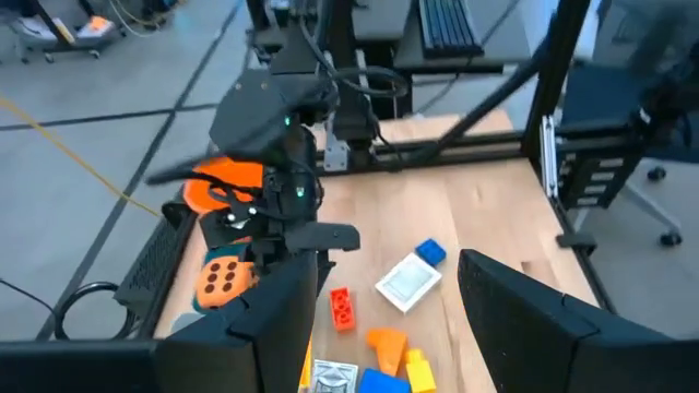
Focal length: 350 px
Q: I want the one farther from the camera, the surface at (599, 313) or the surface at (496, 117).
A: The farther one is the surface at (496, 117).
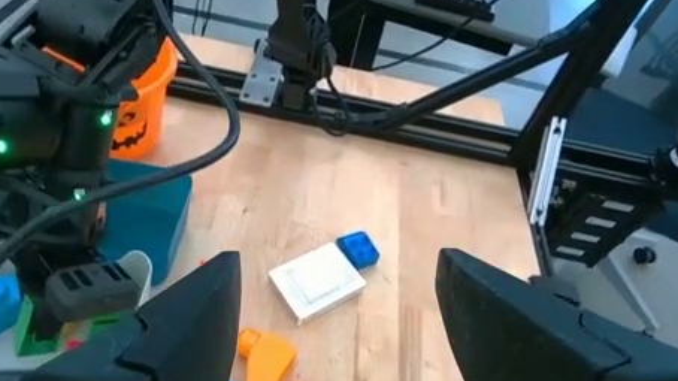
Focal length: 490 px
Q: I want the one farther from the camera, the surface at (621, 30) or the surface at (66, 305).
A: The farther one is the surface at (621, 30).
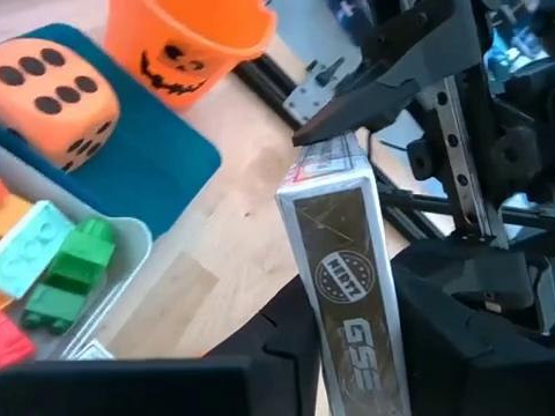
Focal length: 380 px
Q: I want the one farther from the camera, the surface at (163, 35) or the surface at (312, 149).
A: The farther one is the surface at (163, 35).
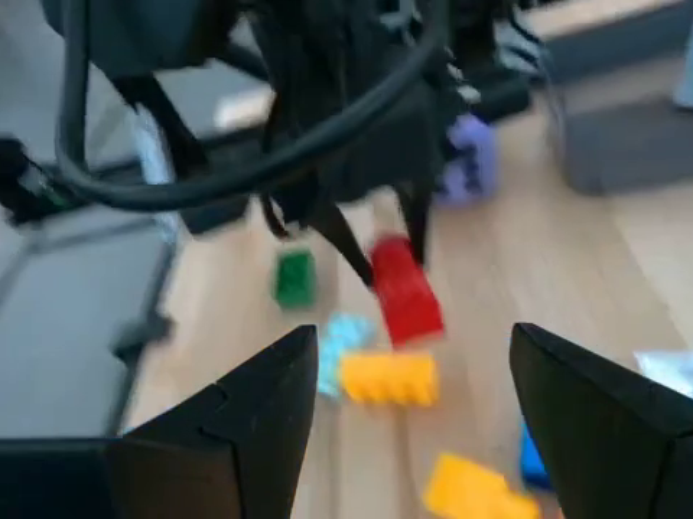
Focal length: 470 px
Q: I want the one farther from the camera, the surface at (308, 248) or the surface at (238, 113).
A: The farther one is the surface at (238, 113).
